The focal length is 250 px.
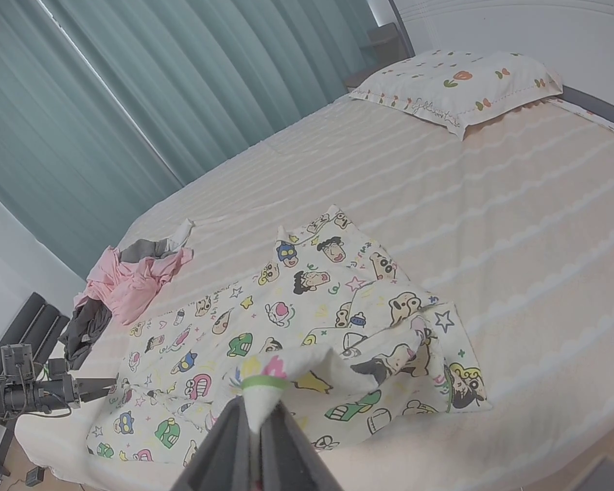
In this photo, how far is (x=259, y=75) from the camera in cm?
136.6

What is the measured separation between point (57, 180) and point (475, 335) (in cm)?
252.3

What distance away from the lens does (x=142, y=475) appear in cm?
22.4

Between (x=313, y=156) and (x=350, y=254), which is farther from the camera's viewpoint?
(x=313, y=156)

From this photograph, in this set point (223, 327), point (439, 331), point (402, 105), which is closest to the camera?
point (439, 331)

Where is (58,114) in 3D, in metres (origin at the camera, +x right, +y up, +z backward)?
(-1.696, 1.018, -1.132)

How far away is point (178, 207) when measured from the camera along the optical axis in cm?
113.8

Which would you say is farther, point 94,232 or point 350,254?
point 94,232

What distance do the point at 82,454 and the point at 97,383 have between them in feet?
0.568

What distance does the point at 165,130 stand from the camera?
1424 millimetres

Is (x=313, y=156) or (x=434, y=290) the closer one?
(x=434, y=290)

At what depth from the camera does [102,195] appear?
5.115ft

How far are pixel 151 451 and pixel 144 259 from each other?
0.497 meters

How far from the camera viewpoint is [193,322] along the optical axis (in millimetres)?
439

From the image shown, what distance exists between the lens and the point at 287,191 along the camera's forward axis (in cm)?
68.7

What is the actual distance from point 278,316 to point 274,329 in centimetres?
2.4

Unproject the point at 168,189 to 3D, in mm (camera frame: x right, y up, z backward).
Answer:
(-994, 434, -1651)

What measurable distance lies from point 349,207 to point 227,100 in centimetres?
134.4

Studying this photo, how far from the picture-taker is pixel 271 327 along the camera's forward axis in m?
0.365

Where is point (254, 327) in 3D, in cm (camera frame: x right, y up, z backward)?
(-7.9, -12.9, -37.6)

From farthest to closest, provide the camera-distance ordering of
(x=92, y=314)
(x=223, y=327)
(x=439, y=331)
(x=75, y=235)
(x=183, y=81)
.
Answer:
(x=75, y=235) → (x=183, y=81) → (x=92, y=314) → (x=223, y=327) → (x=439, y=331)

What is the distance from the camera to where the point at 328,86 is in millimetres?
1506

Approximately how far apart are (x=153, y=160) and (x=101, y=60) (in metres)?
0.782
